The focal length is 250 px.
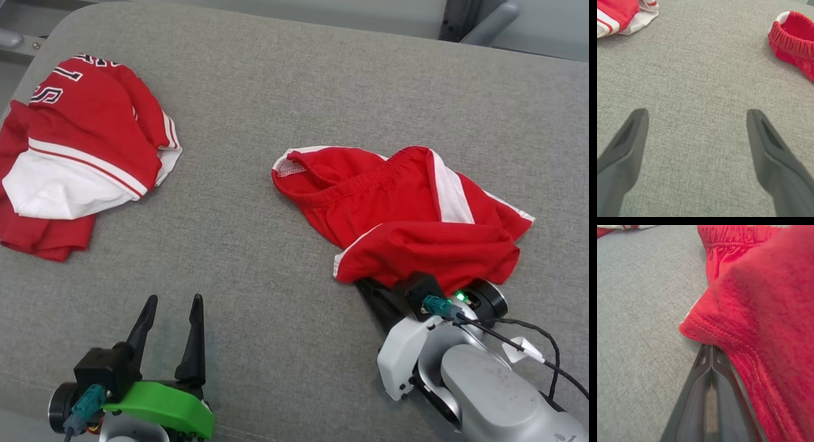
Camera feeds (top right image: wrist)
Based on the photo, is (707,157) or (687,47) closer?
(707,157)

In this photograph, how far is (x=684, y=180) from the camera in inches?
6.13

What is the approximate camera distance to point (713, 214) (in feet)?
0.483

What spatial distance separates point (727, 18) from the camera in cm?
29.5

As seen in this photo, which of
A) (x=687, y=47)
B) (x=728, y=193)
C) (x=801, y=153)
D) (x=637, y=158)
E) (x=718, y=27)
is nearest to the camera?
(x=637, y=158)

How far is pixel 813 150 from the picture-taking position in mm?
185

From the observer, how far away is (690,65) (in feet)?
0.722

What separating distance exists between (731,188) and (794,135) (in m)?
0.067

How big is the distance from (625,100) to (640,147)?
10.3cm

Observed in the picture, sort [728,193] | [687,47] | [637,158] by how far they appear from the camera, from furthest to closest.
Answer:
1. [687,47]
2. [728,193]
3. [637,158]

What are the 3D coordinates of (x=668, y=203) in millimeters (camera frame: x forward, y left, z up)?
(146, 22, -57)

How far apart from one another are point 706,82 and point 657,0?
153 millimetres

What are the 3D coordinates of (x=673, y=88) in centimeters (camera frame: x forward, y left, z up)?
(19.9, 2.6, 1.6)

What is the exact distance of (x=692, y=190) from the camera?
0.502 ft

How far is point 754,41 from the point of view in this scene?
26.6cm

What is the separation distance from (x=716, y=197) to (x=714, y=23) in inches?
7.78

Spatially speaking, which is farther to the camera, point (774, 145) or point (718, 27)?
point (718, 27)

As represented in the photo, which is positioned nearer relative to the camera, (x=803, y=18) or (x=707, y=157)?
(x=707, y=157)

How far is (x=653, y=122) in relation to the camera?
176 millimetres

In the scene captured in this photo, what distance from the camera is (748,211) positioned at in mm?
152

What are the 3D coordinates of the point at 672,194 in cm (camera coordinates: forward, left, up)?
(14.9, 2.0, -5.2)

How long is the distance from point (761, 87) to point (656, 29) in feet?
0.399

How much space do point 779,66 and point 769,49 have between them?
0.090 feet
